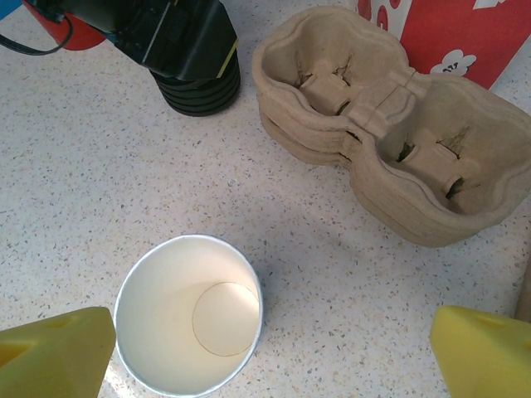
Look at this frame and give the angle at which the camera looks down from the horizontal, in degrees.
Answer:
67°
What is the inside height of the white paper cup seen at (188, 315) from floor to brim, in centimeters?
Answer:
11.0 cm
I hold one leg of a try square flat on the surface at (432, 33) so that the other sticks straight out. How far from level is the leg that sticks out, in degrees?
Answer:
4°
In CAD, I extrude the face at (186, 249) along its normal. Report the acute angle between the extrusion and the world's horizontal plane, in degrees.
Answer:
5°
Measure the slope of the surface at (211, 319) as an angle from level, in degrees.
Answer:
1°
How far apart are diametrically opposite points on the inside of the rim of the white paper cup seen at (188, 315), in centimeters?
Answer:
7.7 cm
